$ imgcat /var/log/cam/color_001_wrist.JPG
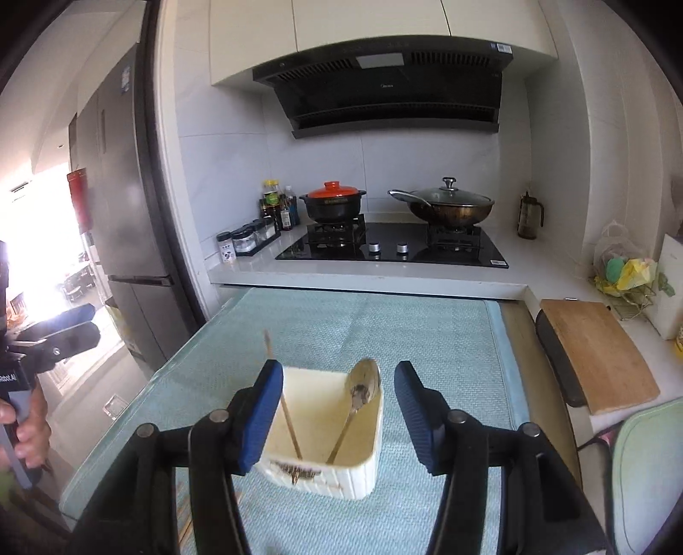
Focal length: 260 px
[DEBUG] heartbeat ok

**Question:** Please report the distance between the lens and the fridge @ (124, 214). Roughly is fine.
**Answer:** about 81 cm

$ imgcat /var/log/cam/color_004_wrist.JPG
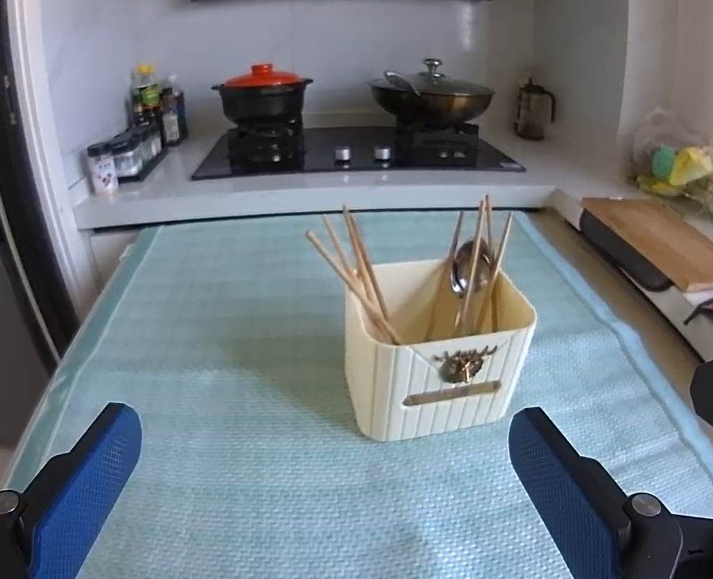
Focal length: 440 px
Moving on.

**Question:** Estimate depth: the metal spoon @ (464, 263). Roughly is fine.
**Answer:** about 44 cm

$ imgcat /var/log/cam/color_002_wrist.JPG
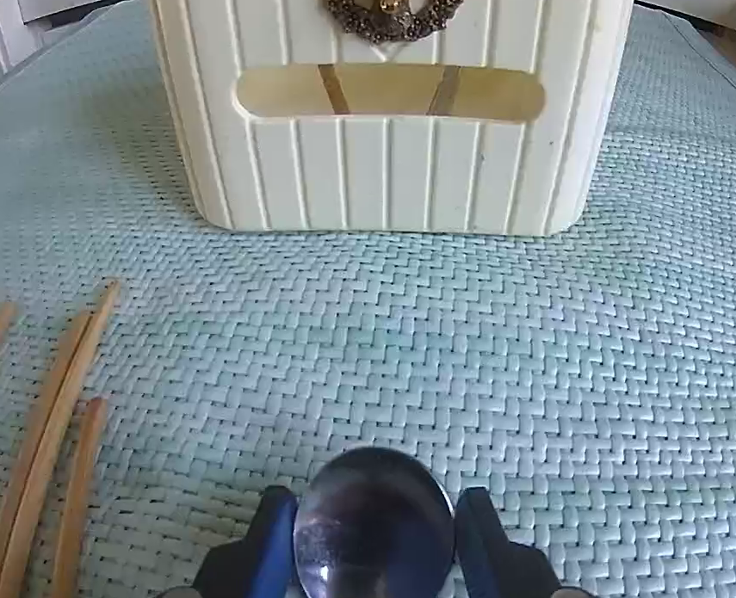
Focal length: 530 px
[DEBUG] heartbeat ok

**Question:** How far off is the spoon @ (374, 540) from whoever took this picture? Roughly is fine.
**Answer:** about 10 cm

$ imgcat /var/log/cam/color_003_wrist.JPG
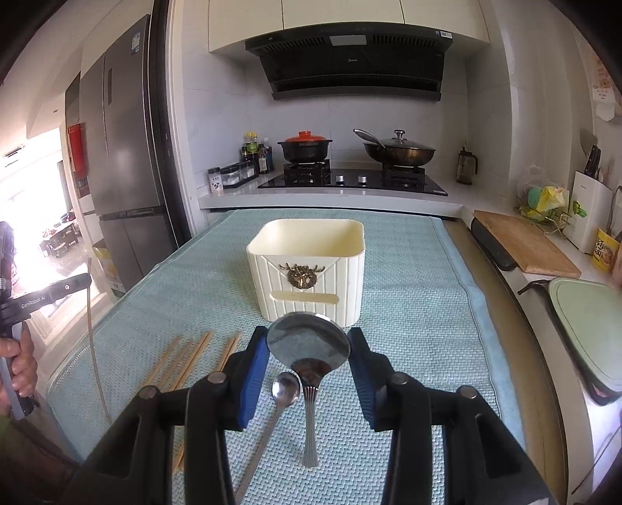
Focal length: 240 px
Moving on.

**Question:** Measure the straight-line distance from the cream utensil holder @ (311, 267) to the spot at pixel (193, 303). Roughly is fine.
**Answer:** about 27 cm

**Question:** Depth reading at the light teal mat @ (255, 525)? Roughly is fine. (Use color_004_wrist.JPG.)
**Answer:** about 33 cm

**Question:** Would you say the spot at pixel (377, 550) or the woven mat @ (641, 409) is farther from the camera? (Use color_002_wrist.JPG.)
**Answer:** the woven mat @ (641, 409)

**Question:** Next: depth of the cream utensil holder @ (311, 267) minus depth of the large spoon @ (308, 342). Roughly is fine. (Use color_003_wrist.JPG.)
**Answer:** about 19 cm

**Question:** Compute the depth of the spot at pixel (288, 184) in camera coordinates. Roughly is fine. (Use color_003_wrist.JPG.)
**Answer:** about 93 cm

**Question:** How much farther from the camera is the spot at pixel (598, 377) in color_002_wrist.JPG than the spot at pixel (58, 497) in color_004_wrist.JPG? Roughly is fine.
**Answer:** 9 cm

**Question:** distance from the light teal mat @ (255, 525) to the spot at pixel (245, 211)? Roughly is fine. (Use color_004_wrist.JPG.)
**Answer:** about 62 cm

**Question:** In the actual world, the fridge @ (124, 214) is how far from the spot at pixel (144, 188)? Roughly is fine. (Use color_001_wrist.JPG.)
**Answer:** about 25 cm

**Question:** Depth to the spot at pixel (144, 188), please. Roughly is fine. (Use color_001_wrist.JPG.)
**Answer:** about 70 cm

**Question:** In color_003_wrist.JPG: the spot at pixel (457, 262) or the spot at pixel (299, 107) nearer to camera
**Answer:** the spot at pixel (457, 262)

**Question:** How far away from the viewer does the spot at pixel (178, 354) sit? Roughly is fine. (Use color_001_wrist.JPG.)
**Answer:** about 56 cm

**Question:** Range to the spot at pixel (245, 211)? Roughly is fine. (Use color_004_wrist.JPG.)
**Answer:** about 82 cm

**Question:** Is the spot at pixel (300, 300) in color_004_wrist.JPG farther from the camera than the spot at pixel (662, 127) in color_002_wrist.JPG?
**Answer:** yes

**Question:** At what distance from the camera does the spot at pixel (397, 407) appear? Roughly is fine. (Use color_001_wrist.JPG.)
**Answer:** about 40 cm

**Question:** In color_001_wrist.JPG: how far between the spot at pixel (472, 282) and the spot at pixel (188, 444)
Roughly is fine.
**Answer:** about 68 cm

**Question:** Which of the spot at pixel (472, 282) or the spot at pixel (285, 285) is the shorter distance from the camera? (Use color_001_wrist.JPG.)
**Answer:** the spot at pixel (472, 282)

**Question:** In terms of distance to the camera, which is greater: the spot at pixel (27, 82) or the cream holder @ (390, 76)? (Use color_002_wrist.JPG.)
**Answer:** the spot at pixel (27, 82)

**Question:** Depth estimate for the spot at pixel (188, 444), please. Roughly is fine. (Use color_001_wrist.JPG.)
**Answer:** about 6 cm

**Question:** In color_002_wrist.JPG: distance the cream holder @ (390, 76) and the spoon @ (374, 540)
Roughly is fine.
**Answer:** about 13 cm

